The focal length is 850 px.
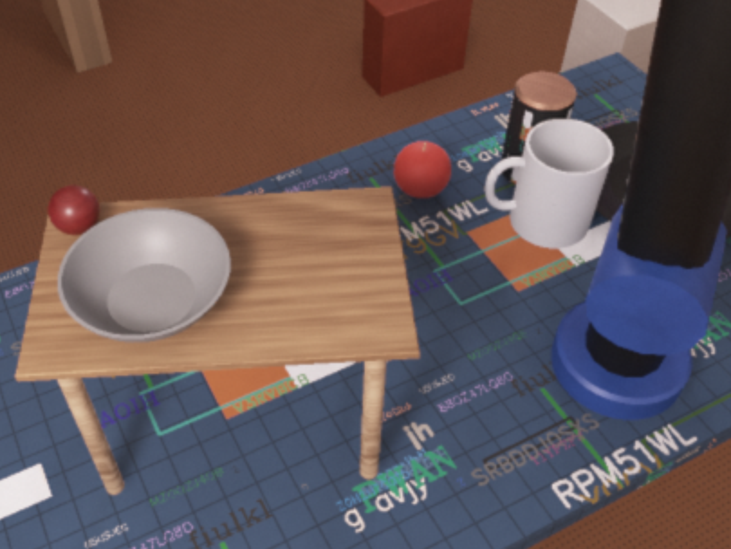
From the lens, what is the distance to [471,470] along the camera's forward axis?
0.777 m

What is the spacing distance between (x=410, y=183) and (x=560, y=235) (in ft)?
0.569

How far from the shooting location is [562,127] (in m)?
0.935

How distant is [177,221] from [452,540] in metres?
0.356

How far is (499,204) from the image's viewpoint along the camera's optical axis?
95.4cm

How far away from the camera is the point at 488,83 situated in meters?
2.662

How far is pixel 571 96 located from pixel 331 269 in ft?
1.373

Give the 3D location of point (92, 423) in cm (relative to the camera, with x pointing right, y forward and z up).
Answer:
(-21.5, 66.1, -11.8)

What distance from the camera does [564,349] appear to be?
0.824 meters

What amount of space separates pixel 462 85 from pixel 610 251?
6.582 ft

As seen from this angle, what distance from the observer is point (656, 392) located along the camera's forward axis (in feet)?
2.611

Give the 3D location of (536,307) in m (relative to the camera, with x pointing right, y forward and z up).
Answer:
(0.178, 0.901, -0.035)

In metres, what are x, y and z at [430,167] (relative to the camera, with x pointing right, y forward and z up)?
(0.072, 0.958, 0.120)

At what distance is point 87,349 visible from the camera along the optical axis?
1.971 feet

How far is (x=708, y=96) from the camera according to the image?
1.881ft

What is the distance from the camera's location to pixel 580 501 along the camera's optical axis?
0.762m
